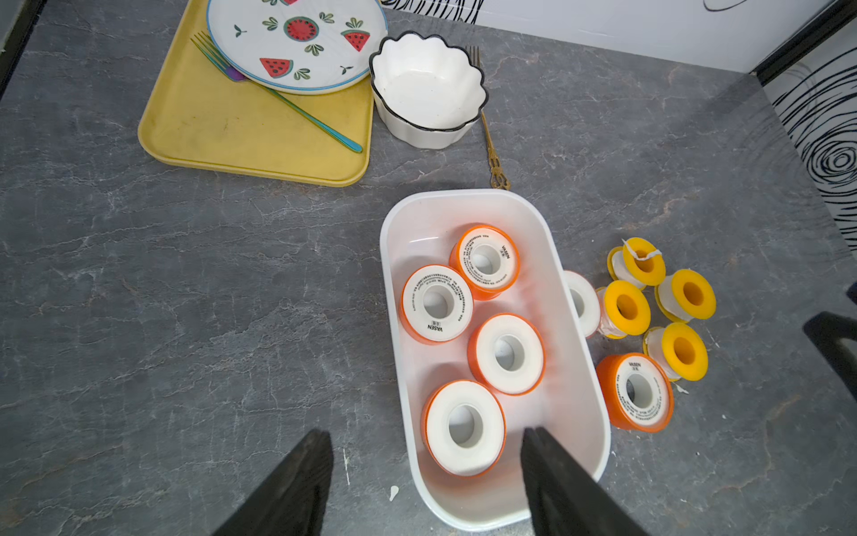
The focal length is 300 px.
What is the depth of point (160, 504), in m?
0.221
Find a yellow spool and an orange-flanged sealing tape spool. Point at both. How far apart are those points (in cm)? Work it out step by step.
Yellow spool: pixel (685, 300), depth ≈ 35.1 cm
Orange-flanged sealing tape spool: pixel (635, 384), depth ≈ 31.9 cm
Offset in the image plane ≈ 11.5 cm
Depth offset = 35.1 - 31.9 = 3.2 cm
Distance = sqrt(offset in the image plane^2 + depth offset^2) = sqrt(11.5^2 + 3.2^2) = 11.9 cm
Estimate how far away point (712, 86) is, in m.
0.548
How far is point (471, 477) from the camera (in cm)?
25.9
